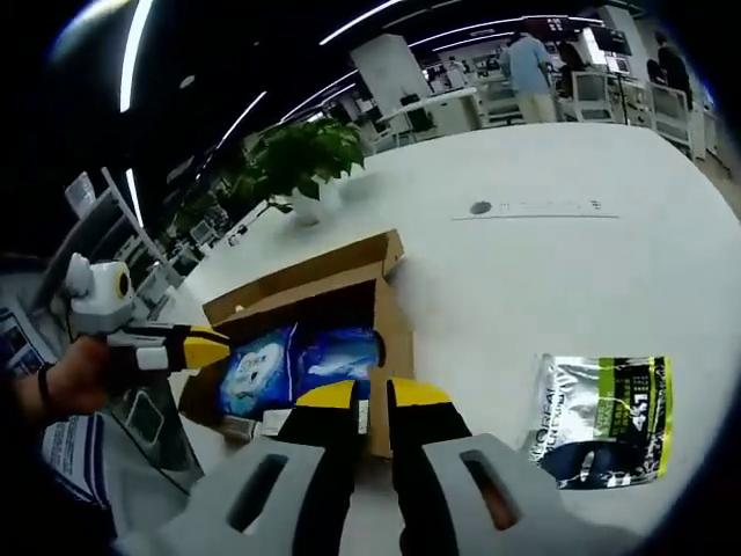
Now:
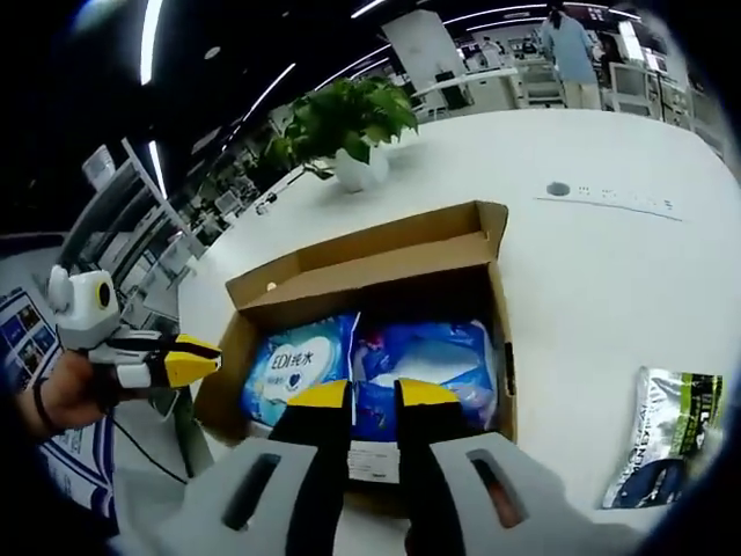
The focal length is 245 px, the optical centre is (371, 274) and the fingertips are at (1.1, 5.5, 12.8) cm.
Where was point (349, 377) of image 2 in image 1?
[288, 370]
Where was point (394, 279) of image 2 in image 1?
[315, 295]
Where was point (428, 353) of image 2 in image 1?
[347, 350]
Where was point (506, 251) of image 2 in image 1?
[421, 268]
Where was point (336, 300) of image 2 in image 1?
[281, 314]
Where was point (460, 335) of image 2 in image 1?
[367, 335]
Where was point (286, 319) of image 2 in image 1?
[248, 331]
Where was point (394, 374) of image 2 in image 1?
[322, 367]
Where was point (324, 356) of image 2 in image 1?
[274, 356]
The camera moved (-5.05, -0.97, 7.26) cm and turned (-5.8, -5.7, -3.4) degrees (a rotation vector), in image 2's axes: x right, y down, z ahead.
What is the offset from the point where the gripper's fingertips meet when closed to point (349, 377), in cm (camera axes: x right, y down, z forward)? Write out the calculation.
In image 1: (288, 370)
Lens distortion: too large to triangulate
Depth ≈ 18.0 cm
Right of the camera ≈ -1.8 cm
Down from the camera ≈ 8.1 cm
Offset = (right, down, depth) - fingertips = (-1.8, 8.1, 18.0) - (1.1, 5.5, 12.8) = (-2.9, 2.6, 5.2) cm
Between the fingers? no
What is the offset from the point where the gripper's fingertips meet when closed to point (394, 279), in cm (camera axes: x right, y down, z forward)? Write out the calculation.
In image 1: (315, 295)
Lens distortion: small
Without the rotation = (315, 295) rotated by (5.8, 5.7, 3.4) degrees = (340, 267)
Disparity in x = 340 - 394 = -54 px
Pixels from centre = 340 - 371 = -31 px
Depth = (focal length × move right - pixels from centre × move ahead) / disparity = (245 × (-5.05) - (-31) × 7.26) / (-54) = (-1237.25 - (-225.06)) / (-54) = -1012.19 / (-54) = 18.7 cm
Right of the camera = (x - centre x) × depth / focal length = (394 - 371) × 18.7 / 245 = 1.8 cm
Down from the camera = (y - centre y) × depth / focal length = (279 - 274) × 18.7 / 245 = 0.4 cm
Offset = (right, down, depth) - fingertips = (1.8, 0.4, 18.7) - (1.1, 5.5, 12.8) = (0.7, -5.1, 5.9) cm
Between the fingers? no
